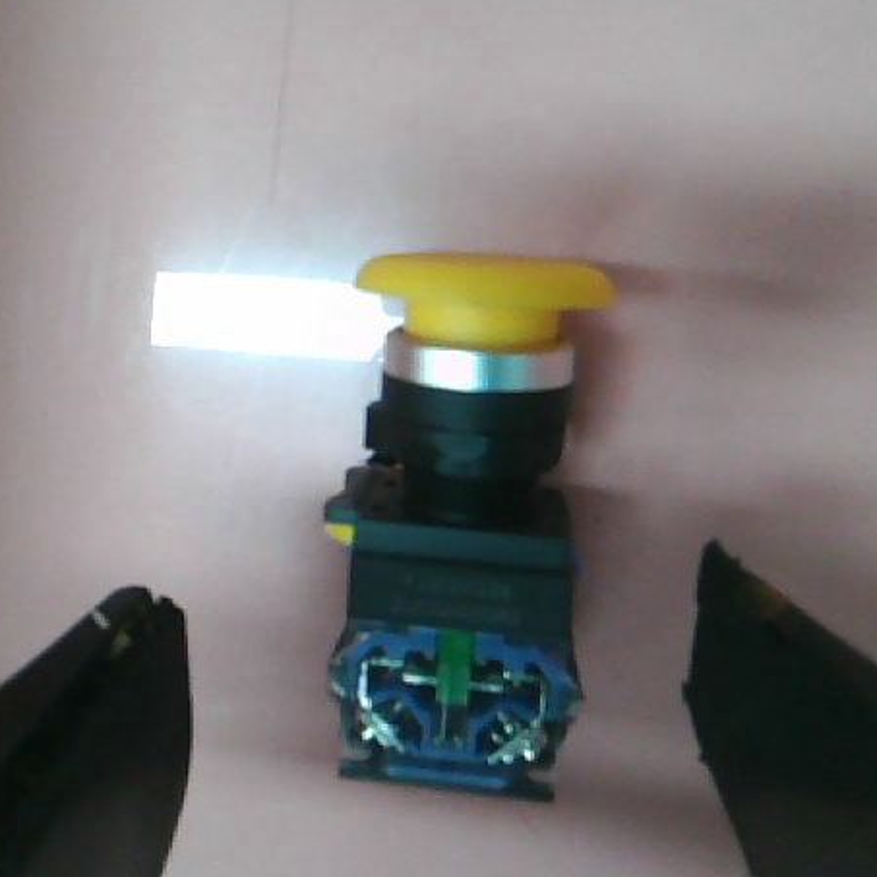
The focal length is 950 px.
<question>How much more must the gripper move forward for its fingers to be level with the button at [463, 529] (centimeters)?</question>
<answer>2.1cm along the approach axis.</answer>
